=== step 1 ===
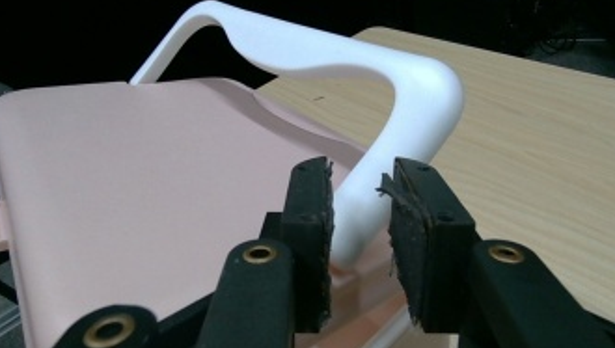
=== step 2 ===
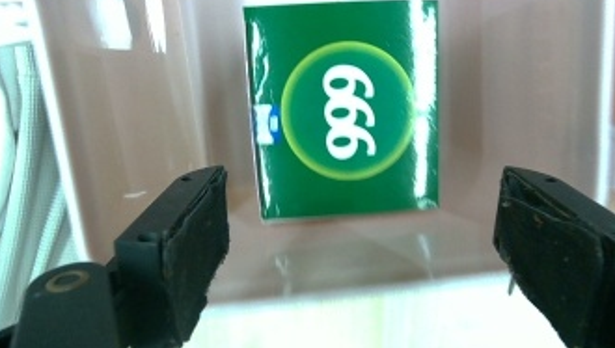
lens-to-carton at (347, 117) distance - 15.8 cm
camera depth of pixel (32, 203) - 30.8 cm
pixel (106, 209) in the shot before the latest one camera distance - 14.1 cm
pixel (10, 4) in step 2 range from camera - 25.2 cm
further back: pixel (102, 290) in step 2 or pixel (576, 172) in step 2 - Pixel (576, 172) in step 2
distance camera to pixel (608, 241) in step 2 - 6.5 cm
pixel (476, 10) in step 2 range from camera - 22.5 cm
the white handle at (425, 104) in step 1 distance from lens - 11.8 cm
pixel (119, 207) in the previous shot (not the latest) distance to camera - 14.3 cm
